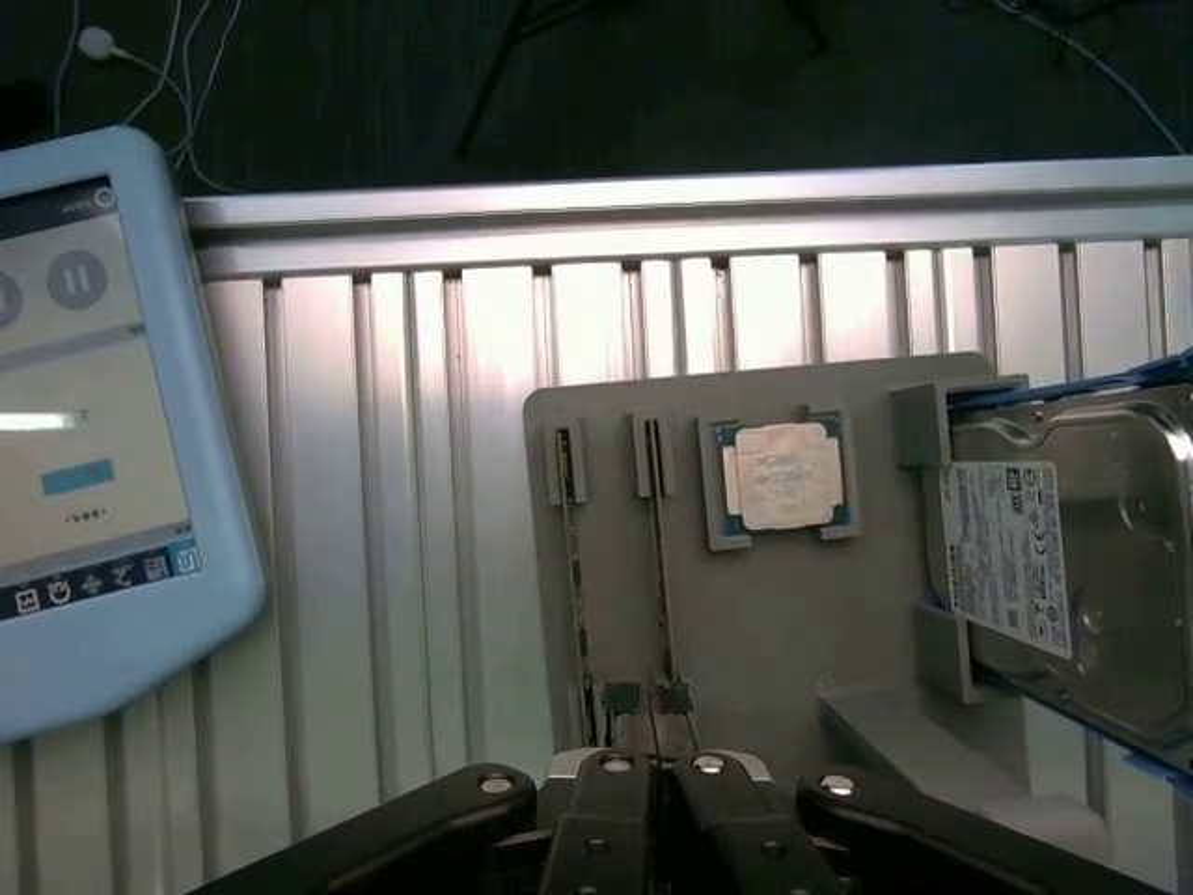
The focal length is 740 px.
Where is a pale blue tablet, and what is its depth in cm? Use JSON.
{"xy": [94, 409], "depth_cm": 29.1}
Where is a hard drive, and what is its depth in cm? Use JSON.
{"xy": [1044, 558], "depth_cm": 23.2}
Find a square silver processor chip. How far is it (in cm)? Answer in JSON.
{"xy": [780, 478], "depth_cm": 30.5}
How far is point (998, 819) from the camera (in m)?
0.189
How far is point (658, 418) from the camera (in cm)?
29.4
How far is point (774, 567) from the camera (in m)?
0.317
